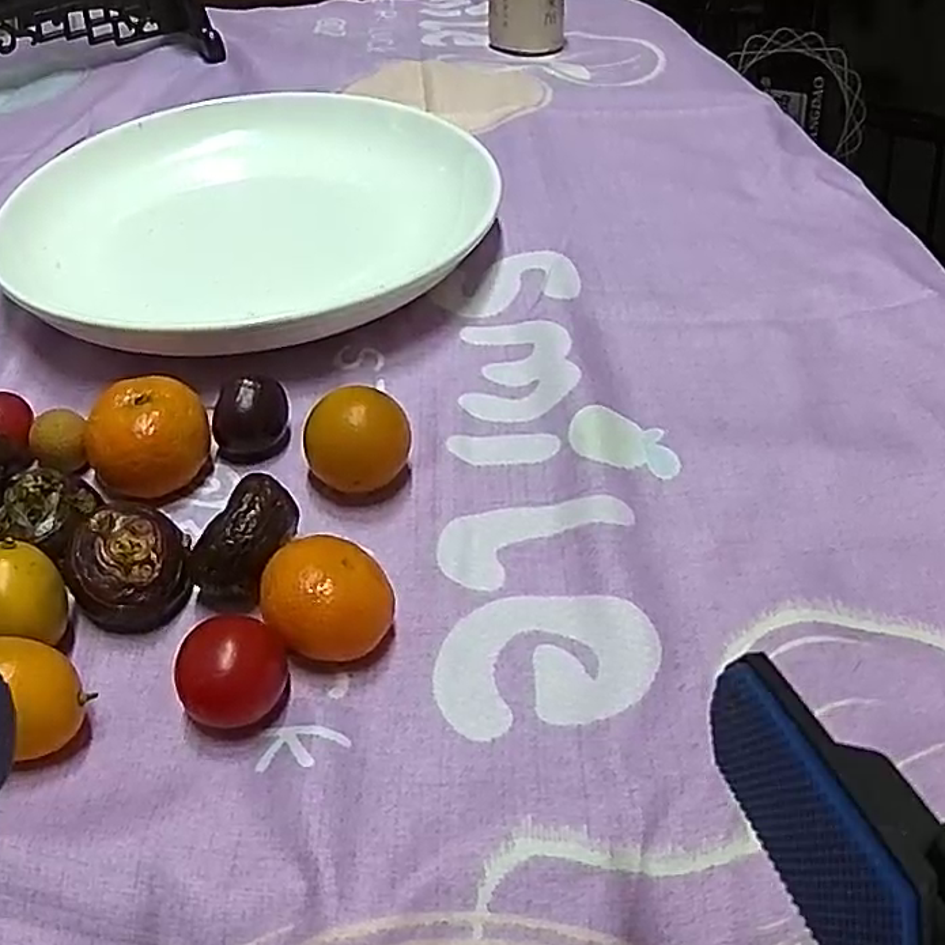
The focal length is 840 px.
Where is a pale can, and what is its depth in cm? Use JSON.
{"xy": [526, 21], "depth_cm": 62.3}
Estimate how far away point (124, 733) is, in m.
0.219
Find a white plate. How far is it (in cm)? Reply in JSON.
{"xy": [284, 216], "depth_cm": 43.1}
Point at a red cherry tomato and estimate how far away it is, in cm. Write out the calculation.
Position in the image: (231, 665)
Edges: (174, 673), (288, 673)
Apparent size = 288 - 174 = 114 px
True size ≈ 3.1 cm
Distance = focal length × true size / apparent size = 840 × 3.1 / 114 = 22.8 cm
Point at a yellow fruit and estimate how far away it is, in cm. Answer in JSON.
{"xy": [12, 592], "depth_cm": 22.5}
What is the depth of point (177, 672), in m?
0.215
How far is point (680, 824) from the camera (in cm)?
18.4
